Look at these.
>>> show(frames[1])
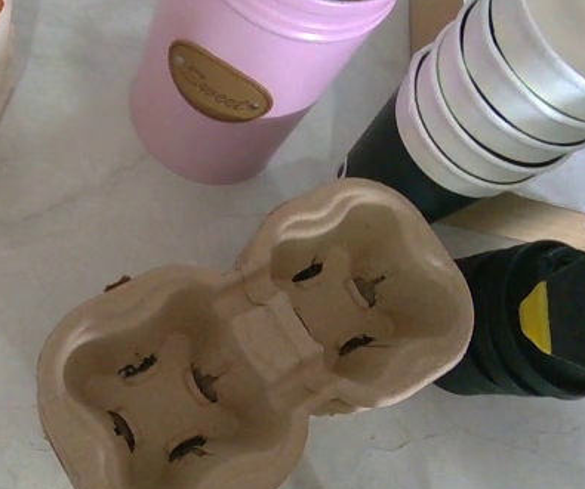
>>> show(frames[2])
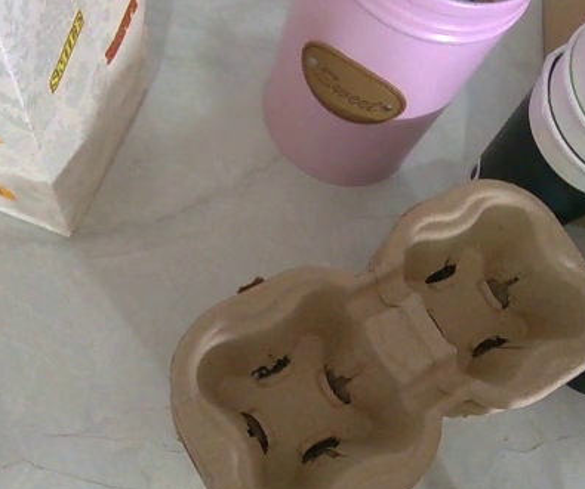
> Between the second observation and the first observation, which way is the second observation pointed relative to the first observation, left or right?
left
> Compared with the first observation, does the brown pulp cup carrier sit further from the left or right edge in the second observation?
left
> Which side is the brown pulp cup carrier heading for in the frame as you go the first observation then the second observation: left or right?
right
